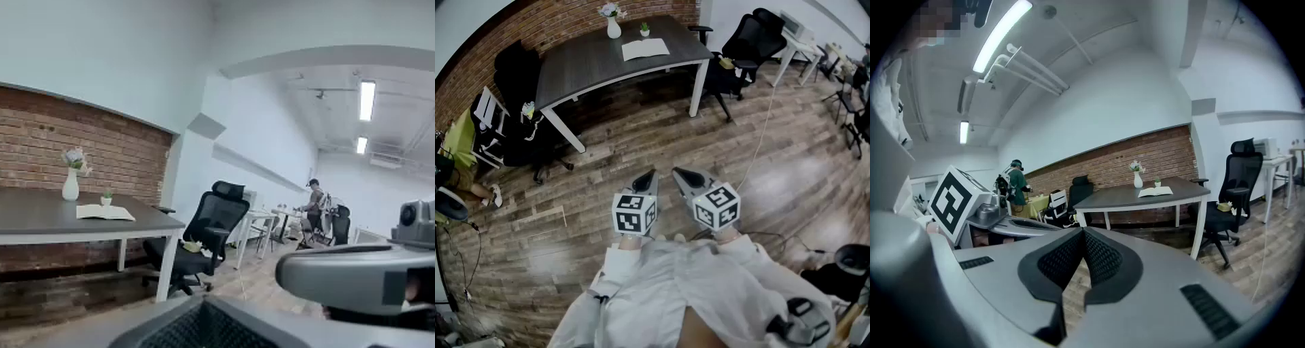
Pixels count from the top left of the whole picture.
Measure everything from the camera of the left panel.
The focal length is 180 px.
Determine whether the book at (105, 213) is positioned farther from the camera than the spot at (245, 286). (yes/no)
No
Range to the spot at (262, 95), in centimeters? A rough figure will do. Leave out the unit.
300
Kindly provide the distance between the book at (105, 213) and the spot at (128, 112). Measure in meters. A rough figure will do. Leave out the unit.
0.90
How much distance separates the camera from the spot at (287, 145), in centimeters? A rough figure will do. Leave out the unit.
401
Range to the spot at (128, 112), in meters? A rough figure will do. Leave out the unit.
1.37
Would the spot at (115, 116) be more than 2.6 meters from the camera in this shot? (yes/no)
No
